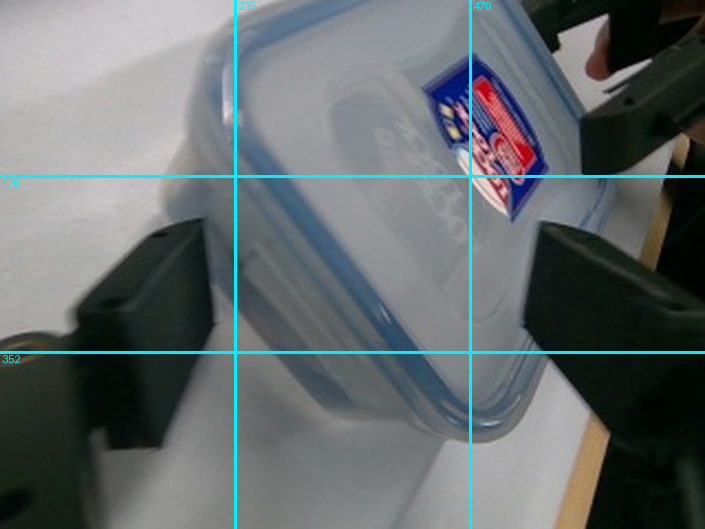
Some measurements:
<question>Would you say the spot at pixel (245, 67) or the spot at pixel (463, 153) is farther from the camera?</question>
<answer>the spot at pixel (463, 153)</answer>
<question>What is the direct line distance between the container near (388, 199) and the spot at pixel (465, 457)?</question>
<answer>98 mm</answer>
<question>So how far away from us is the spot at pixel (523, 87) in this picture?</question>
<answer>127 mm</answer>
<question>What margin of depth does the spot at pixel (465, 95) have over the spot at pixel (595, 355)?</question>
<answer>31 mm</answer>
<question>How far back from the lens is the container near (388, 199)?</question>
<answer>85 mm</answer>
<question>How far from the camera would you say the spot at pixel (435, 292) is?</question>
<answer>86 mm</answer>
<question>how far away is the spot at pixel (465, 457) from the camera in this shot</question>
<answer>147 mm</answer>
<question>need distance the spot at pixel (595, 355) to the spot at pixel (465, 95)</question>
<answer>62 mm</answer>
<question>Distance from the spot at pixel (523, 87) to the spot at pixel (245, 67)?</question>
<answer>81 mm</answer>
